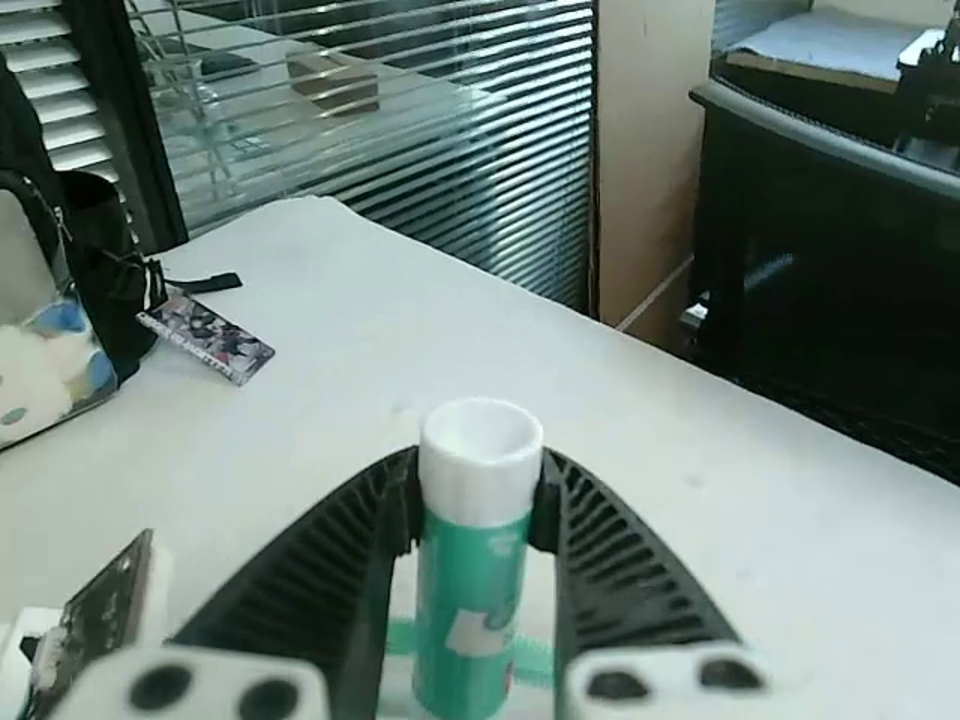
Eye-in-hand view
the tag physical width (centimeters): 3.9
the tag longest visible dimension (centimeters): 9.7
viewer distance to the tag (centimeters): 55.6
